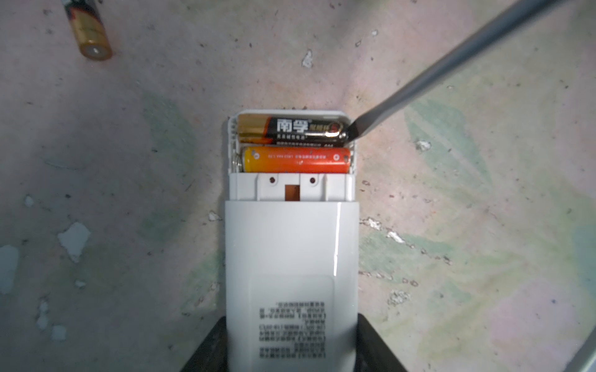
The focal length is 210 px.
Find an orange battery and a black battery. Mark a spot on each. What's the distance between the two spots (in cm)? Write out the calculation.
Orange battery: at (295, 160), depth ≈ 8.1 cm
Black battery: at (291, 128), depth ≈ 8.1 cm
Offset across the image ≈ 1.2 cm
Depth offset = 8.1 − 8.1 = 0.0 cm
Straight-line distance = √(offset across the image² + depth offset²) = √(1.2² + 0.0²) = 1.2 cm
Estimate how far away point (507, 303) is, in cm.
10.0
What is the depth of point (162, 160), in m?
0.093
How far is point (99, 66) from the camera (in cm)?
9.0
